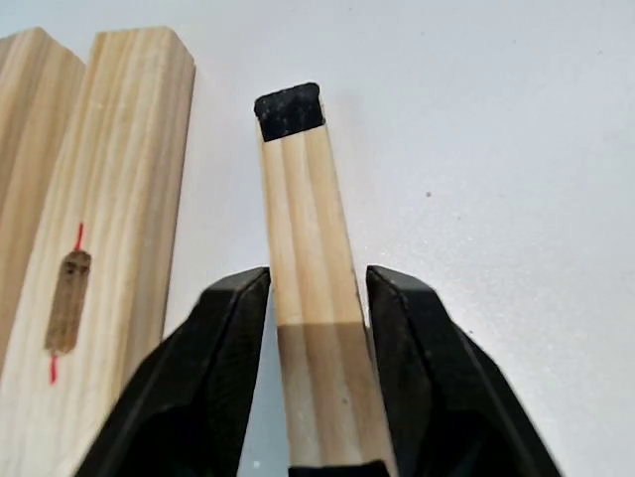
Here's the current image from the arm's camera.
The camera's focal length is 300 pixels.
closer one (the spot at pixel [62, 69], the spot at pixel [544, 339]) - The spot at pixel [544, 339]
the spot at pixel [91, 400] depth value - 9.9 cm
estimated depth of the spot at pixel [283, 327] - 10.1 cm
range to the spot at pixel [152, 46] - 14.3 cm
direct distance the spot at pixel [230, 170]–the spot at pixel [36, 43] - 11.9 cm
